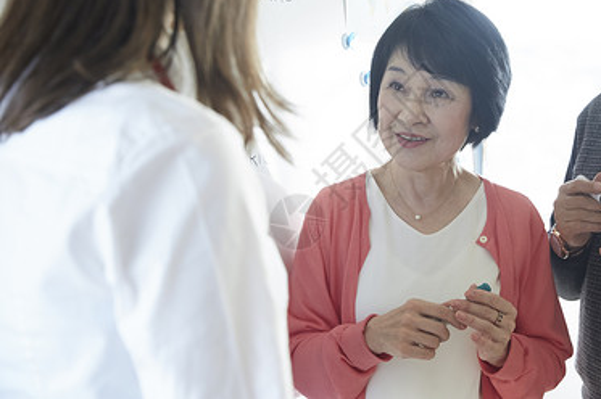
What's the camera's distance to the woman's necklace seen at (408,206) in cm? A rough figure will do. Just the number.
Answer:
136
